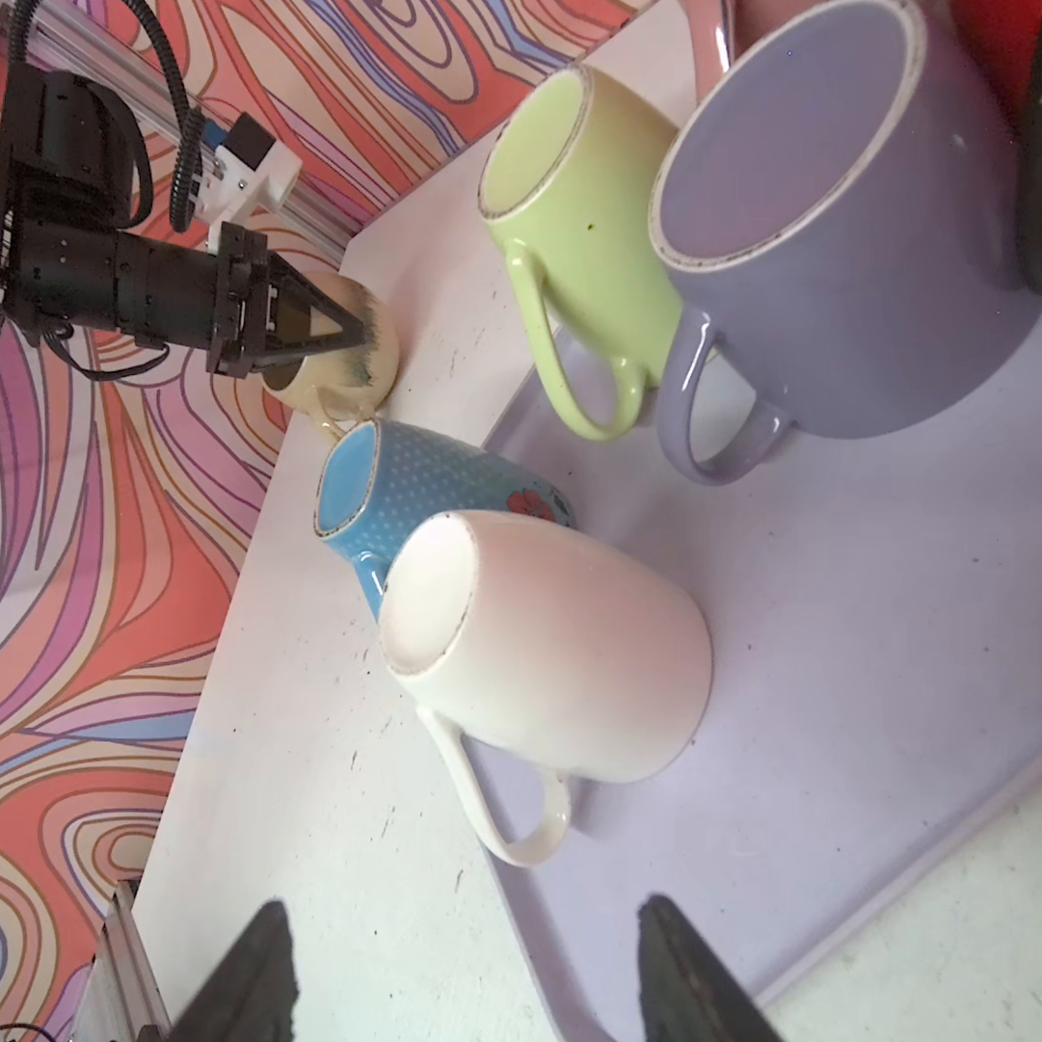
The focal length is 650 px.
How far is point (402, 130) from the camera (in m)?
0.616
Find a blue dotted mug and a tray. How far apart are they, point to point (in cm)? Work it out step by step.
Blue dotted mug: at (403, 471), depth ≈ 26.3 cm
Tray: at (955, 583), depth ≈ 18.3 cm
Gap across the image ≈ 16.8 cm
Depth gap = 26.3 - 18.3 = 8.0 cm
Distance = sqrt(gap across the image^2 + depth gap^2) = sqrt(16.8^2 + 8.0^2) = 18.6 cm
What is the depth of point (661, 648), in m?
0.218
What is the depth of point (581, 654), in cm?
20.0
